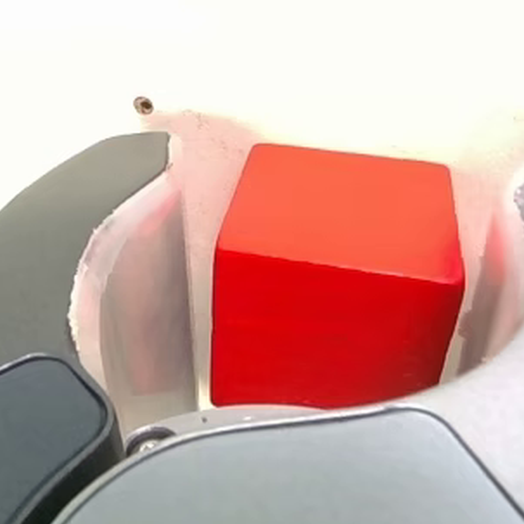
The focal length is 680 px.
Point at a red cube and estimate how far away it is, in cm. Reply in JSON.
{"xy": [338, 272], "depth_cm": 10.7}
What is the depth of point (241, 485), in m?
0.056
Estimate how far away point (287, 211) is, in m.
0.119
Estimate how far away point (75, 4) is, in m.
0.140
